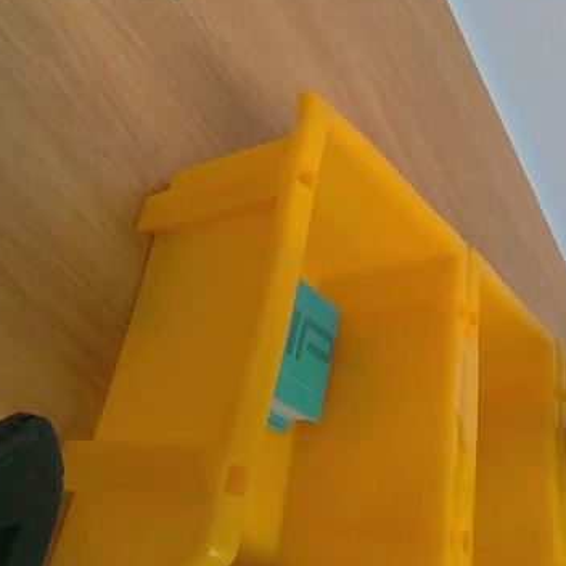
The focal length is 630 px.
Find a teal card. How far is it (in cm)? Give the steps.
Location: (306, 356)
Edges: (293, 421), (321, 294)
Size in the image = sqrt((321 - 293)**2 + (421 - 294)**2) = 130 px
True size ~ 5.6 cm
Depth = focal length * true size / size in the image = 630 * 5.6 / 130 = 27.1 cm
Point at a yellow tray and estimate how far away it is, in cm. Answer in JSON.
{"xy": [224, 381], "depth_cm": 17.1}
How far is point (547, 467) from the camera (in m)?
0.326
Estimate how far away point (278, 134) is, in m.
0.316
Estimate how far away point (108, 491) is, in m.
0.175
